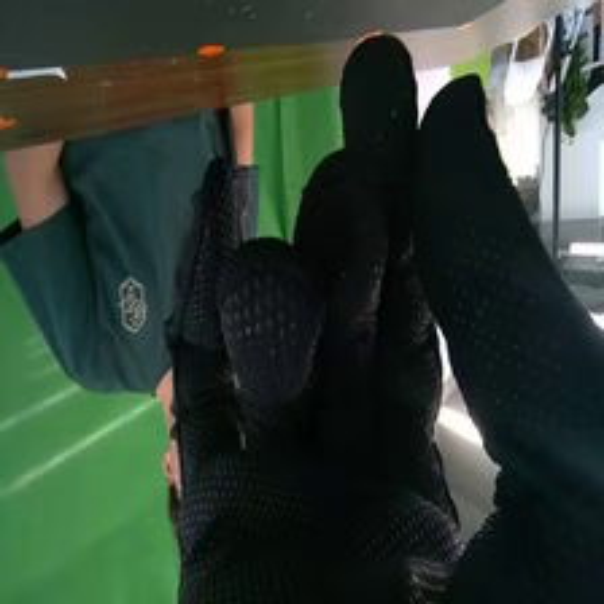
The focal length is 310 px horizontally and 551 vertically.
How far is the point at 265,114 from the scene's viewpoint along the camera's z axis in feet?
4.130

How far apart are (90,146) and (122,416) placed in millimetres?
739

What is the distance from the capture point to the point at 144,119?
29.3 cm

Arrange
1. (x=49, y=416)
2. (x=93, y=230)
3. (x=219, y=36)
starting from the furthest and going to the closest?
(x=49, y=416)
(x=93, y=230)
(x=219, y=36)

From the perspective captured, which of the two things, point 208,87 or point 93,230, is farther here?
point 93,230

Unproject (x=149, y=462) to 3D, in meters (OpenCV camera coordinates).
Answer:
(-0.618, 0.364, 1.206)

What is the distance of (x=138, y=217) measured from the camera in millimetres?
645

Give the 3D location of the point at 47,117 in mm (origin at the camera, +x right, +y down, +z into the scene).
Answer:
(-186, -74, 218)

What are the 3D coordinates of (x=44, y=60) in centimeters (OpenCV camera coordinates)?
(-13.6, -7.1, 15.8)

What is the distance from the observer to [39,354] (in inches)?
38.15

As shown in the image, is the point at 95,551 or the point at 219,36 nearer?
the point at 219,36

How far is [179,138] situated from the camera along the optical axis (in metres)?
0.664

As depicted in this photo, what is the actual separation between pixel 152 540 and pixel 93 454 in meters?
0.302

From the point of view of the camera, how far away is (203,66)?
0.756 feet

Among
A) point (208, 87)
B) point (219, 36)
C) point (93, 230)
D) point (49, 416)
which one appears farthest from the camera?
point (49, 416)

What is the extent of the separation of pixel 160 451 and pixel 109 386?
0.548 meters

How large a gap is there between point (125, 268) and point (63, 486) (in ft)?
2.437

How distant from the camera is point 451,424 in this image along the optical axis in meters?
3.348

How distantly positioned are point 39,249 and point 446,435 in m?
3.695

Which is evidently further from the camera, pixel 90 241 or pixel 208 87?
pixel 90 241

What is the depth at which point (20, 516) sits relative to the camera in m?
1.009

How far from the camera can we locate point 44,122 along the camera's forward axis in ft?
0.739

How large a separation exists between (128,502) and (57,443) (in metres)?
0.271
